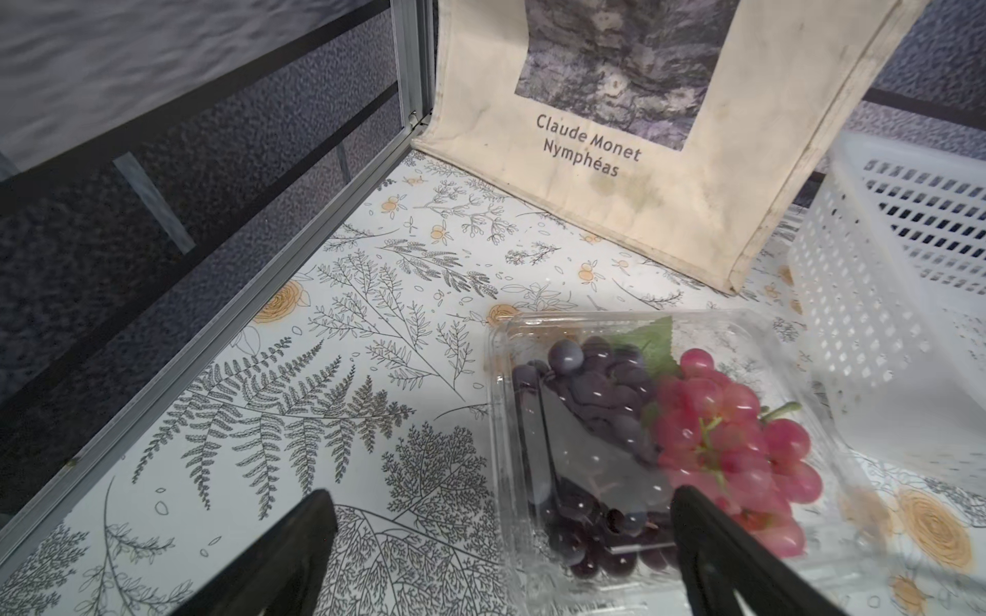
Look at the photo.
[request] Say how far the tool tip is from the white basket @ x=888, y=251. Answer in metres.
[reply] 0.259 metres.
[request] Say how far the tool tip is from the green leaf @ x=652, y=337. Answer in metres.
[reply] 0.136 metres.
